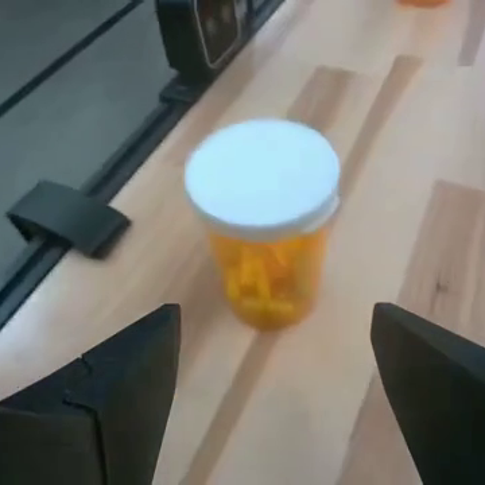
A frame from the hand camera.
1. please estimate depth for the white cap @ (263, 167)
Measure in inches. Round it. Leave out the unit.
5
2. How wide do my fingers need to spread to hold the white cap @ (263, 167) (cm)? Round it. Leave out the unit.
4
